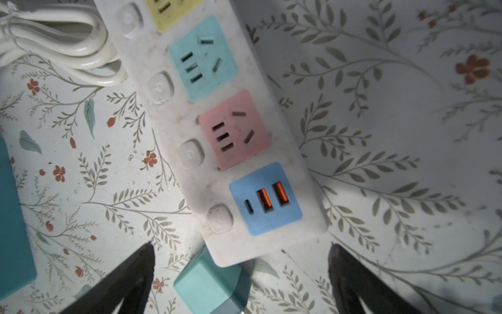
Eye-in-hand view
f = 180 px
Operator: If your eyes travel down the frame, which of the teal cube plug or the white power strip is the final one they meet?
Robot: the teal cube plug
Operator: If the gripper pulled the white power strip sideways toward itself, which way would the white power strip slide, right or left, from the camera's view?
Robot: right
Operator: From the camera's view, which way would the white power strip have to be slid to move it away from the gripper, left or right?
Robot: left
